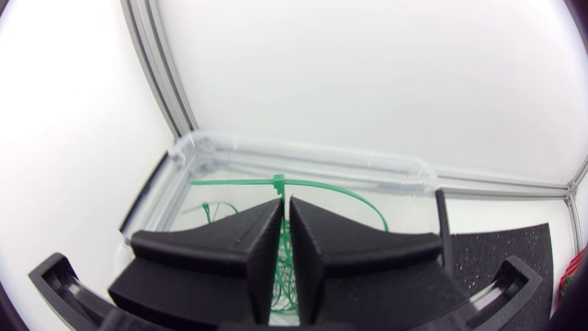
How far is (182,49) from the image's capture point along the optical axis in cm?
28.4

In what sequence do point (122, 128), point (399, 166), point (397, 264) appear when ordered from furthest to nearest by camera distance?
1. point (399, 166)
2. point (122, 128)
3. point (397, 264)

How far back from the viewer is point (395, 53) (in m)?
0.222

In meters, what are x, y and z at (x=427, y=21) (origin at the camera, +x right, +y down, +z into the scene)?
(0.174, -0.157, 0.175)

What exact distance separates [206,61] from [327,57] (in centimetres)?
18.8

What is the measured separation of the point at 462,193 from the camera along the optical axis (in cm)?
30.7

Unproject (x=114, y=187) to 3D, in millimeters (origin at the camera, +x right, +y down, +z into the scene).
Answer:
(-264, 57, 238)

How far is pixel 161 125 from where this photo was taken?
0.336 metres

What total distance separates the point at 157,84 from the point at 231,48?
139 millimetres

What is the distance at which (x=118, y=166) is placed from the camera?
0.806ft

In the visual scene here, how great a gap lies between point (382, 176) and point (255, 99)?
0.258m

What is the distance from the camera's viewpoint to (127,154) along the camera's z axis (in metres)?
0.263

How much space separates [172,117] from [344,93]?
30.0 cm

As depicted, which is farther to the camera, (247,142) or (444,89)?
(247,142)

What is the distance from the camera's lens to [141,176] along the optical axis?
0.297 meters

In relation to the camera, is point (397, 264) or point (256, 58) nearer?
point (397, 264)

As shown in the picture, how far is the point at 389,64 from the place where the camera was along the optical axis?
0.774 ft

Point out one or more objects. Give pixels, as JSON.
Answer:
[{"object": "green cable tie", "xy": [277, 182]}]
